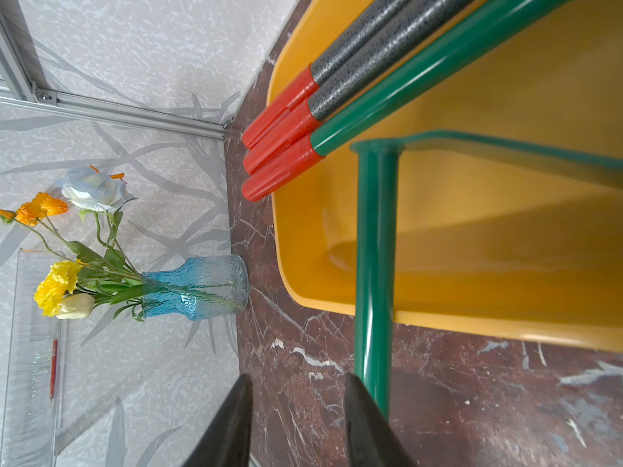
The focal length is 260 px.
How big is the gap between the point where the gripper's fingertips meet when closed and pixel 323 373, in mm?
278

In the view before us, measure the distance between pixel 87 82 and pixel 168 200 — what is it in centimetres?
26.2

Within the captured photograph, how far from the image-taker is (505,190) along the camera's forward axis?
0.178 meters

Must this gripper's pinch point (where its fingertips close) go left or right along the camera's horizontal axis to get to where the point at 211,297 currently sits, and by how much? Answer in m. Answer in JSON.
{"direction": "left", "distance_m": 0.193}

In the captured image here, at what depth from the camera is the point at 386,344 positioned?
0.498 feet

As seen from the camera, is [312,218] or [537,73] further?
[312,218]

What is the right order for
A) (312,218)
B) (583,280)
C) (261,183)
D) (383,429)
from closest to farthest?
(383,429) < (583,280) < (261,183) < (312,218)

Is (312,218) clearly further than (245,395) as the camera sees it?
Yes

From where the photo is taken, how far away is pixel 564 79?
15.6 centimetres

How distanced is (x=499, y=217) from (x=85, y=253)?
0.567m

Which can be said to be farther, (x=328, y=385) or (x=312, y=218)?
(x=328, y=385)

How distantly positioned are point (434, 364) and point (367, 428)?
0.605 ft

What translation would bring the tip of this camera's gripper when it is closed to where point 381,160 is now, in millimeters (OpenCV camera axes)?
(43, -88, 51)

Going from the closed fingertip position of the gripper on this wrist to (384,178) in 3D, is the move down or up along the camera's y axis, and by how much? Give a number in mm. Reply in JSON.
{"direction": "up", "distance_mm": 79}

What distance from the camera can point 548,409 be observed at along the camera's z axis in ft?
0.545

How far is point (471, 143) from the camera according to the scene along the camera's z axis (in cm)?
19.3

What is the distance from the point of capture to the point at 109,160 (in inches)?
22.53

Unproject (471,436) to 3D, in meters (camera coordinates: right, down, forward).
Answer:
(0.117, 0.140, 0.201)

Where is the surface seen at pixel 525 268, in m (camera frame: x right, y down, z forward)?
(0.129, 0.020, 0.168)

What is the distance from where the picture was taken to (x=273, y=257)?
46.0cm

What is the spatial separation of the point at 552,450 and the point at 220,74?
668 mm

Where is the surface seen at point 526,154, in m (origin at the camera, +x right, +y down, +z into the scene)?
(0.130, -0.045, 0.169)

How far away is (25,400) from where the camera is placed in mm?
440

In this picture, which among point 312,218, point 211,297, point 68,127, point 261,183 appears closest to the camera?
point 261,183

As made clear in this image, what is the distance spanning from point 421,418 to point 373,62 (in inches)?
10.60

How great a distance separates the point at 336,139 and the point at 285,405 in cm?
40.1

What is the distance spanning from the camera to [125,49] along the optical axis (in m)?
0.455
